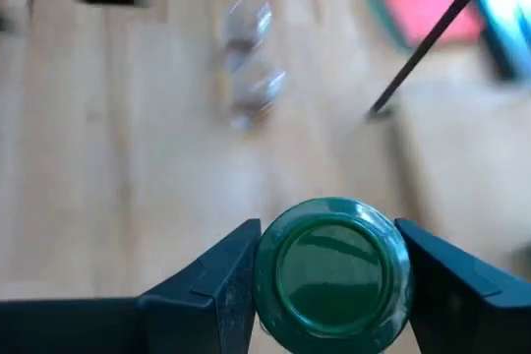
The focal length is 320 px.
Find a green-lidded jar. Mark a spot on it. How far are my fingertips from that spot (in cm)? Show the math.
Where the fingertips would meet: at (327, 232), depth: about 10.9 cm
Green-lidded jar: at (333, 281), depth: about 7.7 cm
Forward = object depth - fingertip depth = 7.7 - 10.9 = -3.2 cm
Right of the fingertips: about -0.2 cm
Down from the fingertips: about 0.7 cm
Distance = sqrt(forward^2 + right^2 + down^2) = sqrt((-3.2)^2 + (-0.2)^2 + 0.7^2) = 3.3 cm
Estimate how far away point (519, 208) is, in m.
0.300
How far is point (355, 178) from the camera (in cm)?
32.2
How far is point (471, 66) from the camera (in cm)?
41.7
